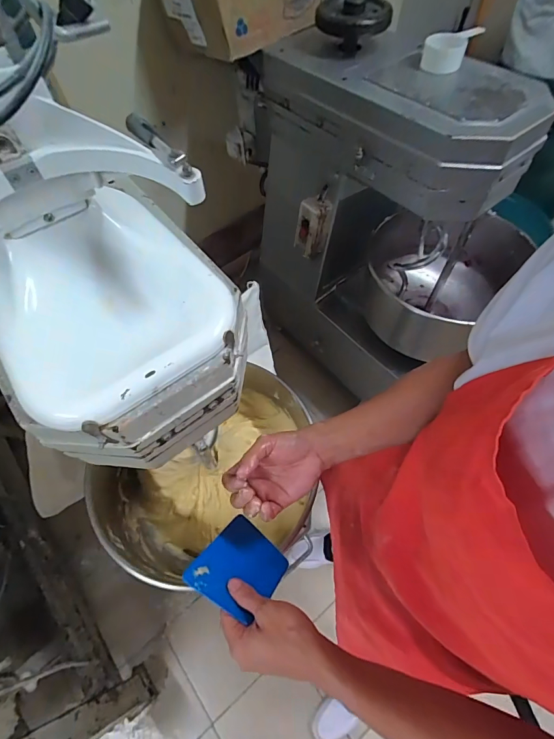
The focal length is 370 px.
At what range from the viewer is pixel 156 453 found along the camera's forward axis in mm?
519

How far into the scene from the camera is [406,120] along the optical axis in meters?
0.732

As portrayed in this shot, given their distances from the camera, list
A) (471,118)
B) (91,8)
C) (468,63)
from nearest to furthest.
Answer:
(91,8), (471,118), (468,63)

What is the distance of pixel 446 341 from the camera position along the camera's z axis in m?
1.056

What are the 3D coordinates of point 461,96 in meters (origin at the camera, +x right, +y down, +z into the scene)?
(0.367, -0.541, 0.733)

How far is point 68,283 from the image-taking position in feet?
1.508

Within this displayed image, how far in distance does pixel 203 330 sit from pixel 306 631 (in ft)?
1.130

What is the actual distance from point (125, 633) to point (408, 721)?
124.5cm

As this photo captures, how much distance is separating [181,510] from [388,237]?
988mm

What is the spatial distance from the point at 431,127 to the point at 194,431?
27.66 inches

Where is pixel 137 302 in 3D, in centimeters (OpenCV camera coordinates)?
(-18.4, -8.8, 48.7)

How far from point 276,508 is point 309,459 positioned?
0.071 meters

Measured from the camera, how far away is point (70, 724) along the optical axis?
2.685ft

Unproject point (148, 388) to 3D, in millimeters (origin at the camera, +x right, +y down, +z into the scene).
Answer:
(-147, 22, 421)

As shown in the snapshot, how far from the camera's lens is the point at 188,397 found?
0.464m

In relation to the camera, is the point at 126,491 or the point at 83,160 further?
the point at 126,491

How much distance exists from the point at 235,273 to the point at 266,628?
5.395 ft

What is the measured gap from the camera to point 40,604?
1.173 metres

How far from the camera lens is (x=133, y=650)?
121.5 cm

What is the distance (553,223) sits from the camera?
2.034 m

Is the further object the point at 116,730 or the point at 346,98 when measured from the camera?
the point at 116,730

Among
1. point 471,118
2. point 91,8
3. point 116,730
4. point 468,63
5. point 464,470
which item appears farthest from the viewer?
point 116,730

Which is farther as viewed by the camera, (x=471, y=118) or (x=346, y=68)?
(x=346, y=68)
